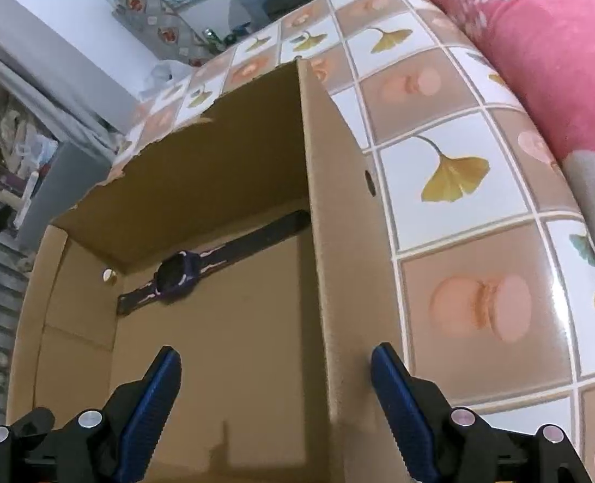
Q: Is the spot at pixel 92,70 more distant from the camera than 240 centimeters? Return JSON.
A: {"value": false}
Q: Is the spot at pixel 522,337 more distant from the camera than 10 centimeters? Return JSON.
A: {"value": true}
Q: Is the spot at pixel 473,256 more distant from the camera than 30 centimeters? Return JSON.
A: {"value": false}
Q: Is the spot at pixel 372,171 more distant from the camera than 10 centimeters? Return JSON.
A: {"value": true}
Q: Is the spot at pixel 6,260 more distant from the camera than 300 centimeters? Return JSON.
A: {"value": false}
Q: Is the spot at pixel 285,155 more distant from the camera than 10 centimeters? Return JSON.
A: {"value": true}
